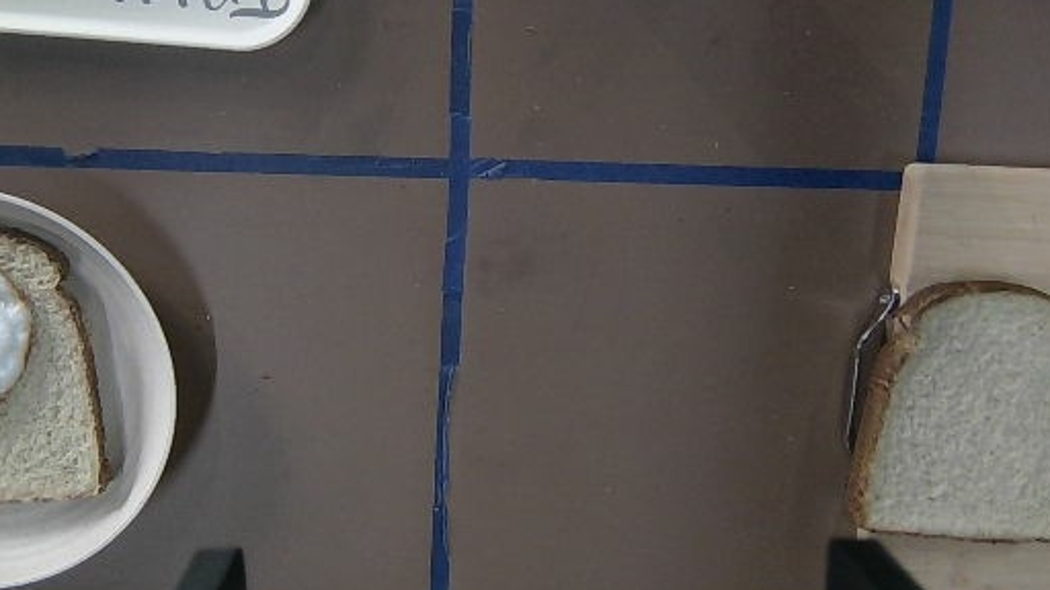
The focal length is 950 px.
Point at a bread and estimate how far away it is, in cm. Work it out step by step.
Pixel: (973, 396)
Edges: (945, 536), (995, 283)
Span in pixels = √((995 - 945)² + (536 - 283)²) = 258 px
Real span ≈ 13.3 cm
Distance from the camera = focal length · real span / span in pixels = 950 · 13.3 / 258 = 49.0 cm
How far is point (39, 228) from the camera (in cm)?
44.8
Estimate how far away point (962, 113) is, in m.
0.478
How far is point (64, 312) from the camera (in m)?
0.449
